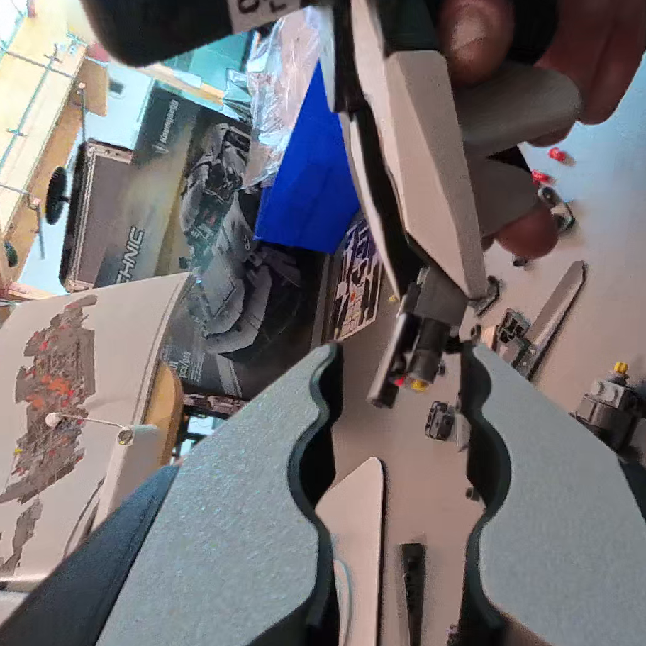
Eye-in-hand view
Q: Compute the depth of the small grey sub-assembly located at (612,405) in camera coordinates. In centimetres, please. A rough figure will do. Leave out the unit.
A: 19
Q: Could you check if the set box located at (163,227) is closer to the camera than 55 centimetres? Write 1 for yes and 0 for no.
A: 0
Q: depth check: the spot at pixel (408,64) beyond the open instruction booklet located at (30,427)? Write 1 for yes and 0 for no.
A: 0
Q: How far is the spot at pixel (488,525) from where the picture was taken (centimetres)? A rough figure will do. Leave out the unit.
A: 8
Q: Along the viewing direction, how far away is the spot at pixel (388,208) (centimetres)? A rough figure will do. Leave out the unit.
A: 20
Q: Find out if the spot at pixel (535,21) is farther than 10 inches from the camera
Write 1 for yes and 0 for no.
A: 0
